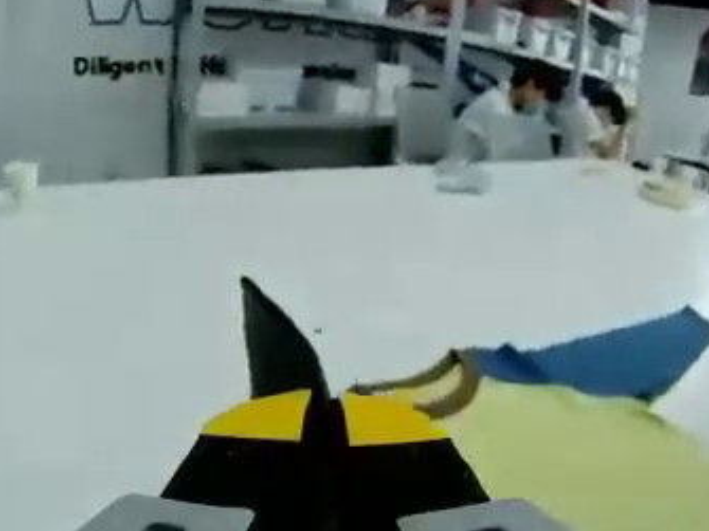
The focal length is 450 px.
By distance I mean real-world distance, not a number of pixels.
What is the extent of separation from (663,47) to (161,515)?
5.87 meters

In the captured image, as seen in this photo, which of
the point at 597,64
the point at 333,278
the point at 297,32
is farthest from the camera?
the point at 597,64

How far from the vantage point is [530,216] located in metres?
0.93

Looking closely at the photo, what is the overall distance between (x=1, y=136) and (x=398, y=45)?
255.1 centimetres

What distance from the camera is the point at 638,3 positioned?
3560 millimetres

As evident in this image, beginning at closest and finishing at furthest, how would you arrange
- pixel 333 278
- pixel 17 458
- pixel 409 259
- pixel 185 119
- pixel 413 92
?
pixel 17 458 → pixel 333 278 → pixel 409 259 → pixel 185 119 → pixel 413 92

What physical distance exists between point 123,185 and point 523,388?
0.81 m

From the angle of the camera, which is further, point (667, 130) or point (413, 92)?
point (667, 130)

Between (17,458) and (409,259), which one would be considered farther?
(409,259)

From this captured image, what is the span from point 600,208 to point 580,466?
0.91 m

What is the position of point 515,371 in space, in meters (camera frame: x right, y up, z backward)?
(0.166, -0.114, -0.440)

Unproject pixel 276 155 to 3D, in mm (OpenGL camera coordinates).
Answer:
(-476, 662, -2641)

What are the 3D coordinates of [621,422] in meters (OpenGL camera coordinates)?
(0.260, -0.165, -0.370)

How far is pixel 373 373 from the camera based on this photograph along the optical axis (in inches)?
16.98

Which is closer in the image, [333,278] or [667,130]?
[333,278]

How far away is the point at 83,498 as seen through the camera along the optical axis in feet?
0.80

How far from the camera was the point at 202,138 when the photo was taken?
7.643 feet

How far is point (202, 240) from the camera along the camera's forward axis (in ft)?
2.13

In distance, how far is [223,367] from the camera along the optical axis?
410 mm

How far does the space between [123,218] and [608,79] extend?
13.772 ft

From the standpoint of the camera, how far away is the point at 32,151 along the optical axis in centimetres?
192.1

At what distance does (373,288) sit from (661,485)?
41.9 cm

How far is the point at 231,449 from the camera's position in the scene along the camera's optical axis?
3.33 inches
